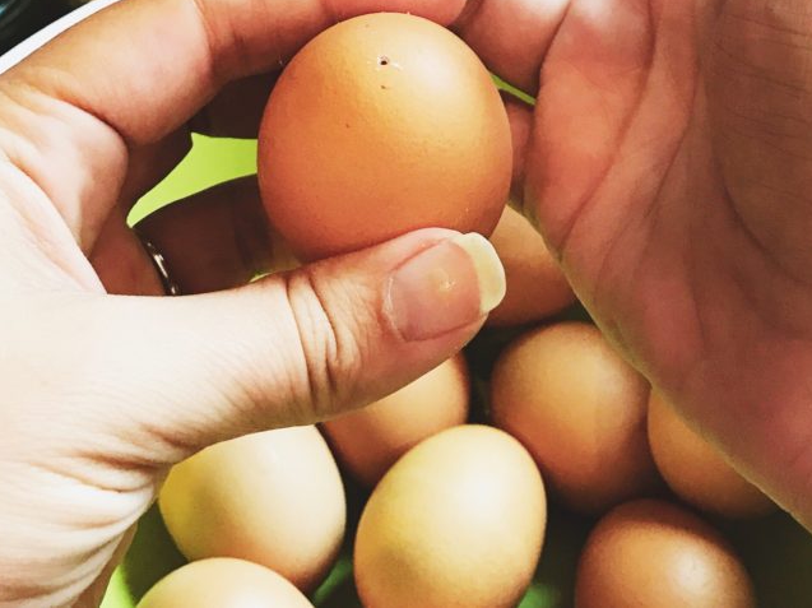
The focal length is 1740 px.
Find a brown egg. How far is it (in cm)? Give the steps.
Location: (383, 137)
Endpoints: (258, 179), (500, 96)
Apparent size = sqrt((500 - 258)**2 + (179 - 96)**2) = 256 px
True size ~ 4.4 cm
Distance = focal length * true size / apparent size = 1740 * 4.4 / 256 = 29.9 cm
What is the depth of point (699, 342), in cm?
33.4
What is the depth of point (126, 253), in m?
0.349
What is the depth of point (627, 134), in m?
0.355
